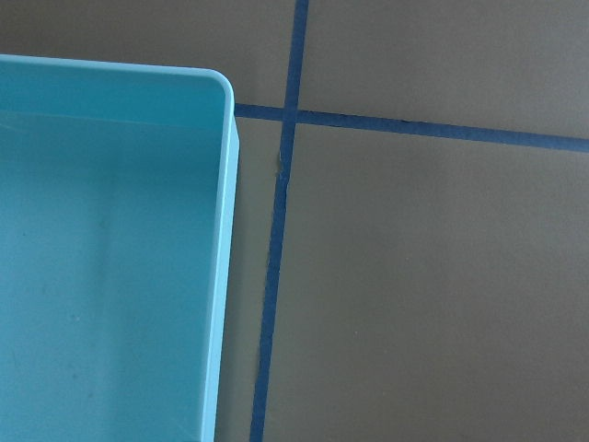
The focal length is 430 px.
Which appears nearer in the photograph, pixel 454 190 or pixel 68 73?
pixel 68 73

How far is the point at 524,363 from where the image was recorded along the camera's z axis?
1.077 ft

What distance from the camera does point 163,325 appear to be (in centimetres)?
32.4

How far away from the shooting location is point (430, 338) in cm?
32.8

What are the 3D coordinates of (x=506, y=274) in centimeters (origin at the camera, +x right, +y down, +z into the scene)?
(16.3, 4.3, 32.9)

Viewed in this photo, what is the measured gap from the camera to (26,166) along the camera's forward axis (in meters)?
0.325

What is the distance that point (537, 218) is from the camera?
329 mm

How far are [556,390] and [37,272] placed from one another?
0.410m

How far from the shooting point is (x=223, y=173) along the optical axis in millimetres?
222

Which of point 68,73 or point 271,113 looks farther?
point 271,113

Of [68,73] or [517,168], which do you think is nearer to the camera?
[68,73]

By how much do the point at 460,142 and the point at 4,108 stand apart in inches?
13.81

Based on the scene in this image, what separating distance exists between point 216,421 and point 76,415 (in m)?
0.107

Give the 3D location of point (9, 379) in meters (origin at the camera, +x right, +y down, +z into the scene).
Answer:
(-0.219, 0.123, 0.324)

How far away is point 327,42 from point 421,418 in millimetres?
299

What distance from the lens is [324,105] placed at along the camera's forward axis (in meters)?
0.329

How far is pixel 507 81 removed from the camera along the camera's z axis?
0.330m

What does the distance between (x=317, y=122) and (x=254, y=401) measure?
22.0cm

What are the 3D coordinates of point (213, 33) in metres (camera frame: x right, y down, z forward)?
(-0.063, -0.144, 0.329)

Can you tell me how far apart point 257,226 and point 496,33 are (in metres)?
0.239

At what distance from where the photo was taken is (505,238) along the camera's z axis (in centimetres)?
32.9
